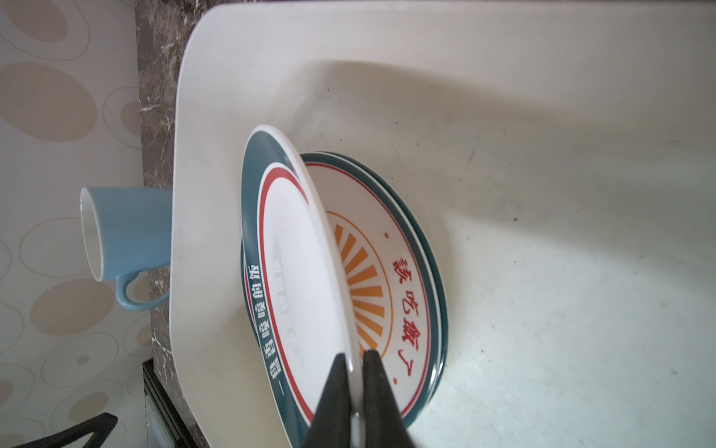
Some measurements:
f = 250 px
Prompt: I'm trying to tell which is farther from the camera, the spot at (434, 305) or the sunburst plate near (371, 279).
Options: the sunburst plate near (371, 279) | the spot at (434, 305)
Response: the sunburst plate near (371, 279)

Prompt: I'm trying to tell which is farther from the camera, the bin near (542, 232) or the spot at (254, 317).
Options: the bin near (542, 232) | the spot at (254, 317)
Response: the spot at (254, 317)

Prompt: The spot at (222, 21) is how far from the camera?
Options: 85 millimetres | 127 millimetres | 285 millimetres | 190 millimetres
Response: 127 millimetres

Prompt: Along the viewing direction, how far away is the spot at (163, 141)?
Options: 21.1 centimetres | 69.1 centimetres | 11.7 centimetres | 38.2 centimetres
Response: 38.2 centimetres

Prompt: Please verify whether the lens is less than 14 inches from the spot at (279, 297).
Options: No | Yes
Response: Yes

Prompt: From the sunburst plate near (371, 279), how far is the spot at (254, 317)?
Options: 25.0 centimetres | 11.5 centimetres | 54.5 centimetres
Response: 11.5 centimetres

